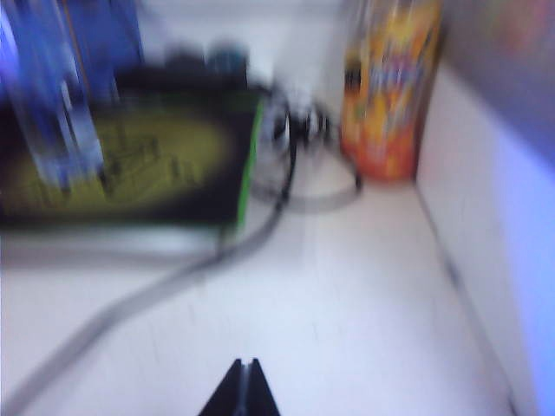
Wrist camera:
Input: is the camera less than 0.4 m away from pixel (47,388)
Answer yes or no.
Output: Yes.
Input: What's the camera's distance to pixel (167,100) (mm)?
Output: Estimated at 494 mm.
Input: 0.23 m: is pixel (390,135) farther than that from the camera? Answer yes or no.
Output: Yes.
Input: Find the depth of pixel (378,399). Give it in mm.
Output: That's 248 mm.
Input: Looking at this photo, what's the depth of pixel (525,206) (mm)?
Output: Around 233 mm.
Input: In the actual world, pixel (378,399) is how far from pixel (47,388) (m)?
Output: Looks like 0.215 m.
